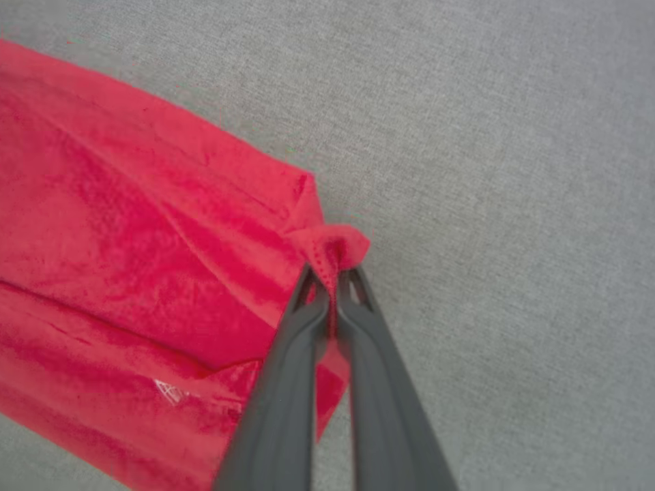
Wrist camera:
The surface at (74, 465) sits 18.1cm from the camera.
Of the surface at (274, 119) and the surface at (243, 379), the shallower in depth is the surface at (243, 379).
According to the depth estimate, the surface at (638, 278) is 18.3cm from the camera.
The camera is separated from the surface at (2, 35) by 20.2cm.
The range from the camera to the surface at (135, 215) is 18.3cm.
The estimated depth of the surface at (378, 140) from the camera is 18.9cm.
